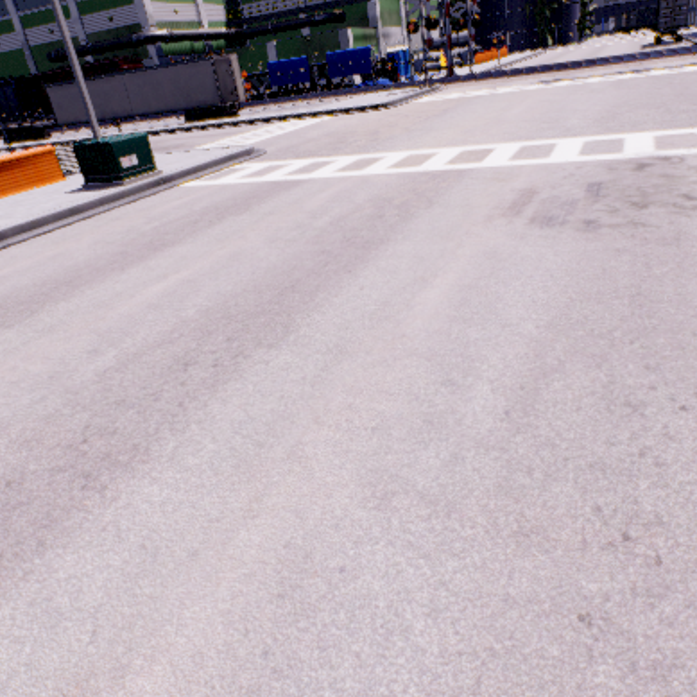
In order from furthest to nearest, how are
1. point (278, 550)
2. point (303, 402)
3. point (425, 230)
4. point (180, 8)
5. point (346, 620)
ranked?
1. point (180, 8)
2. point (425, 230)
3. point (303, 402)
4. point (278, 550)
5. point (346, 620)

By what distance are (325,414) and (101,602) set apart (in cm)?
187

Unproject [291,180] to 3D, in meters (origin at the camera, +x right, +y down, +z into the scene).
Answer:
(-1.35, -4.02, 13.73)

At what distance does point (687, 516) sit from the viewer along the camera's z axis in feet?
9.46

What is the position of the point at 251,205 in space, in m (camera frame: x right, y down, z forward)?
(-1.95, -2.91, 11.68)

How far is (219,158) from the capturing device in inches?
687

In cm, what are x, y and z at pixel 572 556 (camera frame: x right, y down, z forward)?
(110, 102, 277)

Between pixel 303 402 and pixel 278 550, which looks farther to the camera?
pixel 303 402

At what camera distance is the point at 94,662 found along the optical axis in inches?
105

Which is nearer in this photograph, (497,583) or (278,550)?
(497,583)

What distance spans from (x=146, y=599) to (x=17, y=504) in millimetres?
1471

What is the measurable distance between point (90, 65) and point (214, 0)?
17266 millimetres

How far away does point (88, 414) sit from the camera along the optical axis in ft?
15.7

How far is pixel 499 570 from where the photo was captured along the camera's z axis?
2.77 metres

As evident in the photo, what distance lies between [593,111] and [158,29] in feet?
165

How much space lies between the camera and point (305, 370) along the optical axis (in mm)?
4931

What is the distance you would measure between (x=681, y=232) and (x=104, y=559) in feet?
22.3

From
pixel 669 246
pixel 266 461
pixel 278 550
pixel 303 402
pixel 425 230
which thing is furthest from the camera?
pixel 425 230

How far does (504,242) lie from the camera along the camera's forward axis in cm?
724

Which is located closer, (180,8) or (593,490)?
(593,490)

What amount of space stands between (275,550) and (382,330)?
2.73 metres

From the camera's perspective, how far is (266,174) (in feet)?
49.3

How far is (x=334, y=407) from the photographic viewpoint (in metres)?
4.32
